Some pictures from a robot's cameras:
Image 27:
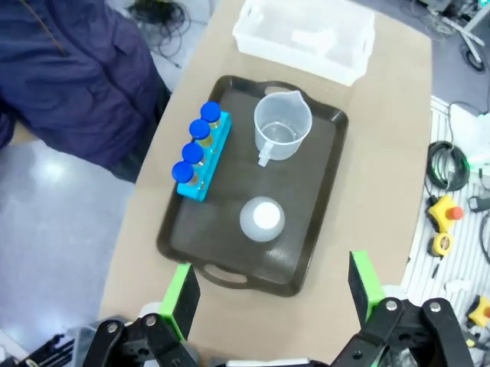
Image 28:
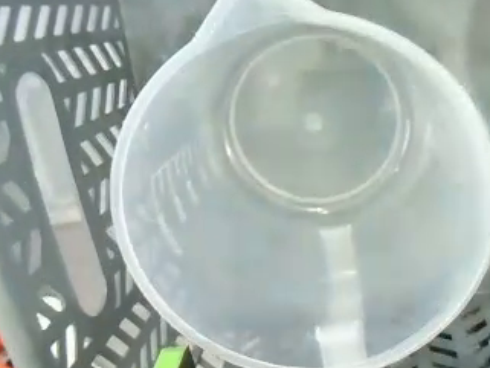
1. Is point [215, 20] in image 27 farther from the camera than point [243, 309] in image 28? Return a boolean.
true
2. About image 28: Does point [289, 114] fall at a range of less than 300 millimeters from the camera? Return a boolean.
true
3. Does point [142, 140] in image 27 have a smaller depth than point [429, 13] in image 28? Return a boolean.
false
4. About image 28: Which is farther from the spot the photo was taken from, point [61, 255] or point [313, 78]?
point [313, 78]
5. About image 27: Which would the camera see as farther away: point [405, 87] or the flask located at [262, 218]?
point [405, 87]
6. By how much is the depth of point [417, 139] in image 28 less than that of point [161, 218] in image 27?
310 millimeters
